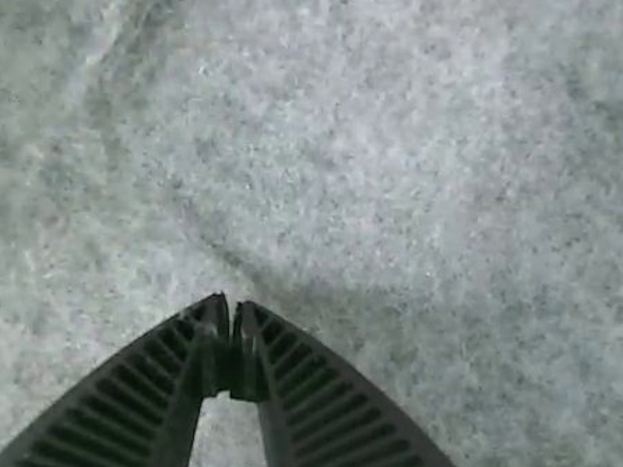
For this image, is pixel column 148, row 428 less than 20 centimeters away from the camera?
yes

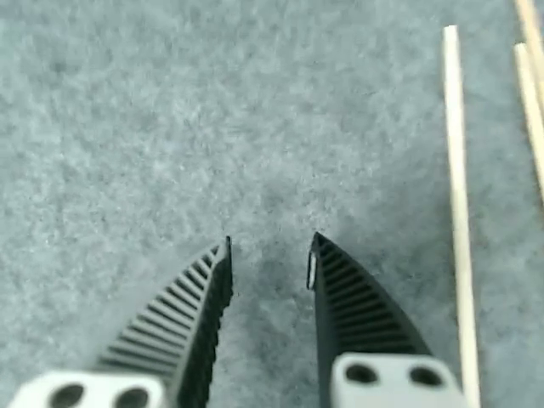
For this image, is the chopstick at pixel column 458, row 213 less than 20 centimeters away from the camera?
yes

